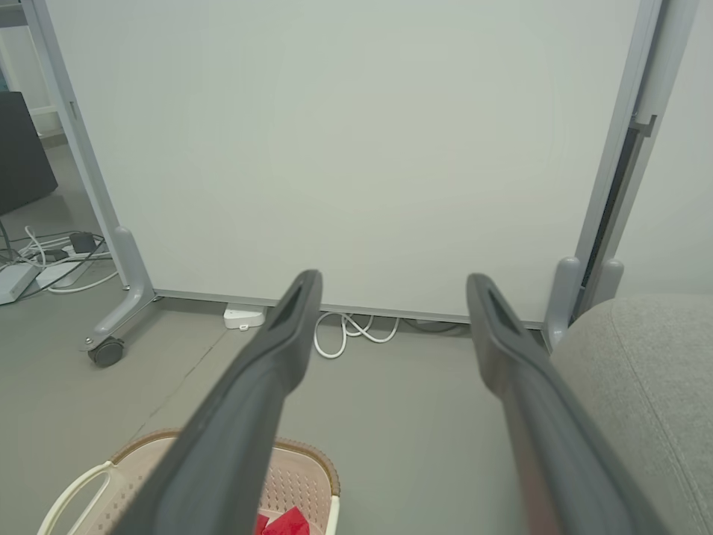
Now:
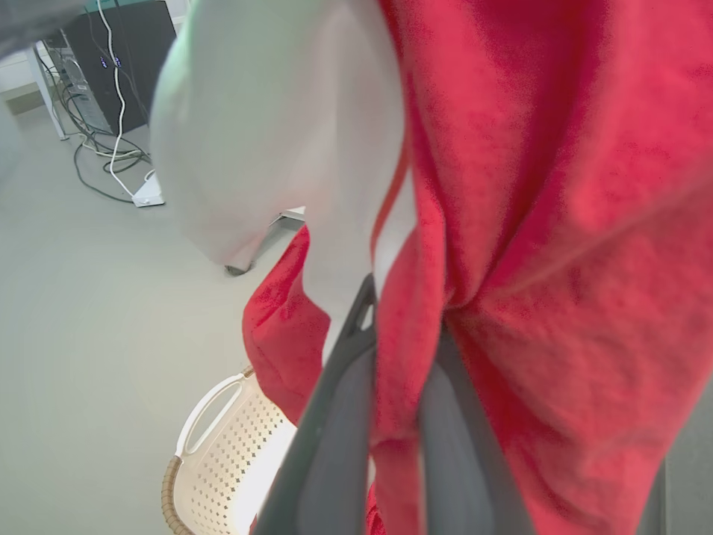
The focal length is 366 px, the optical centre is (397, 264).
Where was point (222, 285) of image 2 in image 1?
[92, 376]
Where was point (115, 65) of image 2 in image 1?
out of view
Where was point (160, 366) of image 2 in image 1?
[14, 481]
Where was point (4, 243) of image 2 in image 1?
out of view
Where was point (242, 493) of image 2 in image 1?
out of view
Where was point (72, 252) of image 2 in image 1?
out of view
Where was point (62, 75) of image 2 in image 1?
out of view
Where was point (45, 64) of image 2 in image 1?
out of view
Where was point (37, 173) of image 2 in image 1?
out of view
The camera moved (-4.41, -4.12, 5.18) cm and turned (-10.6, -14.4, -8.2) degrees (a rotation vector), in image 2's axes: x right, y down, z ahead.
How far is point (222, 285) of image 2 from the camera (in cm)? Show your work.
Same point in image 1: (92, 376)
Lens distortion: too large to triangulate
Estimated depth ≈ 84.1 cm
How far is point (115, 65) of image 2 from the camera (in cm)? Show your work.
Same point in image 1: out of view, so can't triangulate
Estimated depth ≈ 141.5 cm
